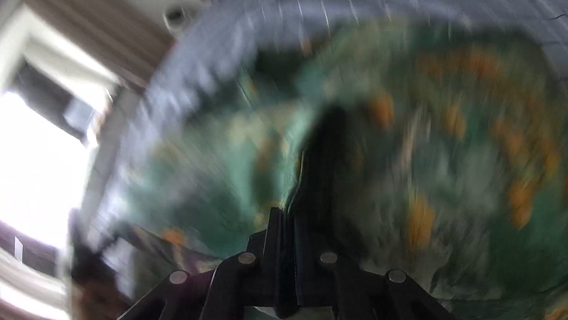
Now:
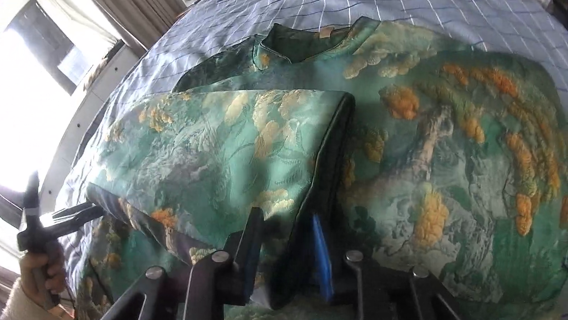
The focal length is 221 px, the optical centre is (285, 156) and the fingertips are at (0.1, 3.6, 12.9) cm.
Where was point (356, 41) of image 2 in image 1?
[333, 48]
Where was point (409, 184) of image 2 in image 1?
[390, 191]
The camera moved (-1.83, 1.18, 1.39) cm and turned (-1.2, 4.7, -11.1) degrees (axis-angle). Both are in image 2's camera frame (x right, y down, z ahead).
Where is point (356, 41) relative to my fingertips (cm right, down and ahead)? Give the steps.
Match in image 1: (333, 48)
Lens distortion: too large to triangulate
Estimated depth ≈ 19.4 cm
Right of the camera ≈ 7.3 cm
Down from the camera ≈ -11.6 cm
From the fingertips = (right, down, depth) - fingertips = (7.3, -11.6, 19.4) - (0.1, 3.6, 12.9) = (7.2, -15.2, 6.5) cm
Would closing now pinch that exact spot? no
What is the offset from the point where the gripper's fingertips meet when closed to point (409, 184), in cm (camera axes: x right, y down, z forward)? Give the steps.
Match in image 1: (390, 191)
Lens distortion: too large to triangulate
Estimated depth ≈ 11.1 cm
Right of the camera ≈ 7.1 cm
Down from the camera ≈ 1.6 cm
From the fingertips = (right, down, depth) - fingertips = (7.1, 1.6, 11.1) - (0.1, 3.6, 12.9) = (7.0, -2.0, -1.8) cm
Would closing now pinch that exact spot? no
